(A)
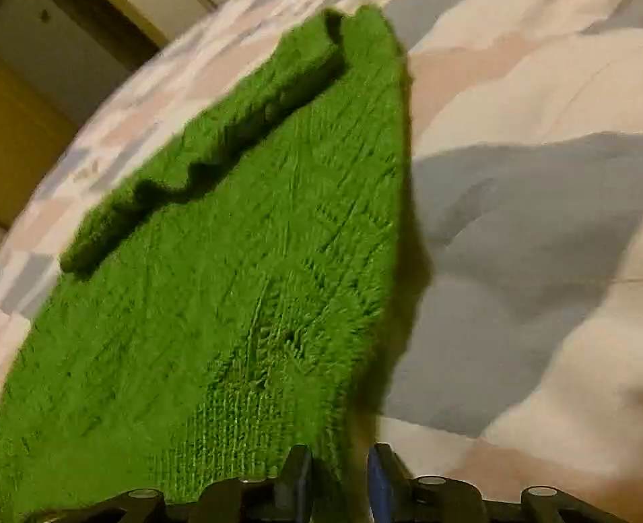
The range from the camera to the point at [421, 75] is 294 mm.
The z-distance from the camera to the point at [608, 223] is 144 mm.
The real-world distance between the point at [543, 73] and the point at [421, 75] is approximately 97 mm.
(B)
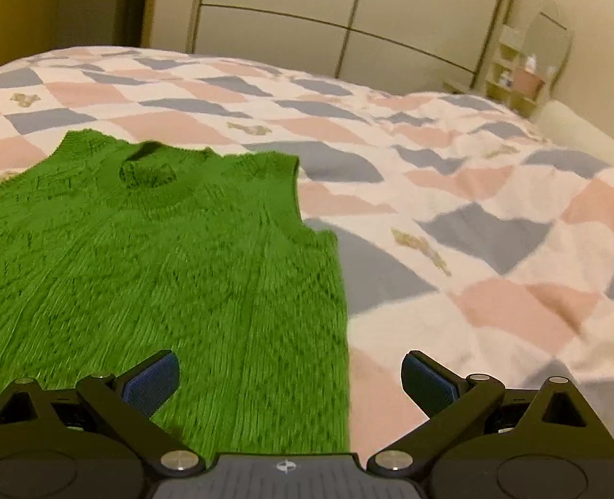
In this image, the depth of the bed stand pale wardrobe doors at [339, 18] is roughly 1758 mm.
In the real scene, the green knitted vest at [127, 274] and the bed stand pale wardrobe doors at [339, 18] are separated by 2056 mm, point to point.
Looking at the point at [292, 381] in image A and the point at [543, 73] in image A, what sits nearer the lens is the point at [292, 381] in image A.
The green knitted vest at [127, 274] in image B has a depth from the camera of 235 mm.
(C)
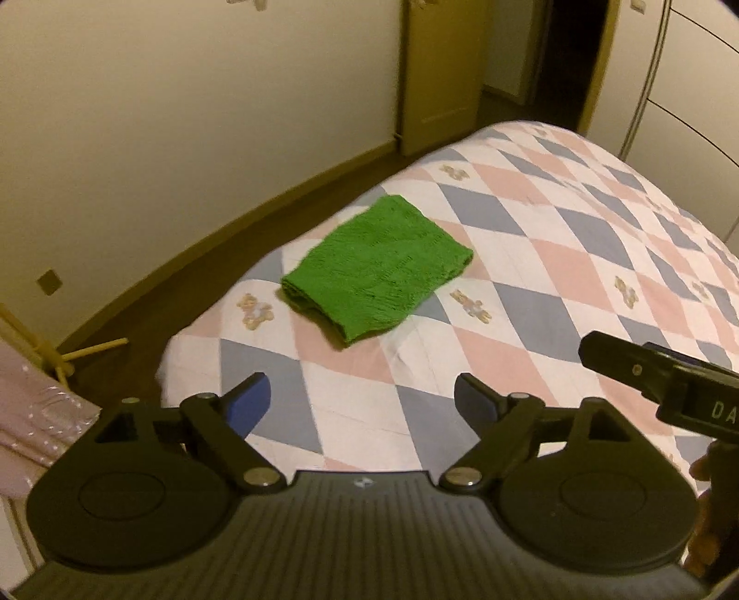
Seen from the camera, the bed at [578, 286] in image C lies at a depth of 577 mm.
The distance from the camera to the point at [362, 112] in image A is 281 mm.
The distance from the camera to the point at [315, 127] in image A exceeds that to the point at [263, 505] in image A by 222 mm.
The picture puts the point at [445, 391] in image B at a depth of 96 mm.
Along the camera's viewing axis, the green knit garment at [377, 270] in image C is 532 mm out.
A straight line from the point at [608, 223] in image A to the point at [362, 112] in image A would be 169 mm long.
